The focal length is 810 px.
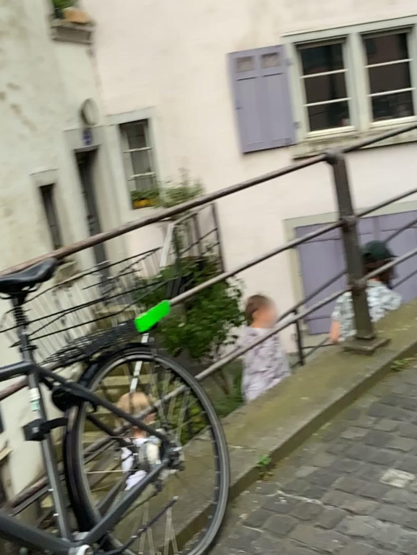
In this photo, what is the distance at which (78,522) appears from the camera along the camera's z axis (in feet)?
7.38

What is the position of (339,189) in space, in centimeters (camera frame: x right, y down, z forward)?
(59, -39, 362)

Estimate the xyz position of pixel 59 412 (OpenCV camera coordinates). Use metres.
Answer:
(-0.41, 0.38, 2.27)

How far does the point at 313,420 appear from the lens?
10.5ft

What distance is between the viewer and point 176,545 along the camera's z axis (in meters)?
2.51

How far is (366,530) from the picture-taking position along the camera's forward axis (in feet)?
8.08

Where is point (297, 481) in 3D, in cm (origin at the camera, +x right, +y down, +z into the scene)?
(31, 71, 280)

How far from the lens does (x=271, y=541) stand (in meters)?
2.49

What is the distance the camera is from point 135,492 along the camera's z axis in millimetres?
2354

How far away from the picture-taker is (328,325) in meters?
4.33

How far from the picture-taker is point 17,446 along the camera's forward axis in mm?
2295

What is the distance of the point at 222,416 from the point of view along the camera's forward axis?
3.28 m
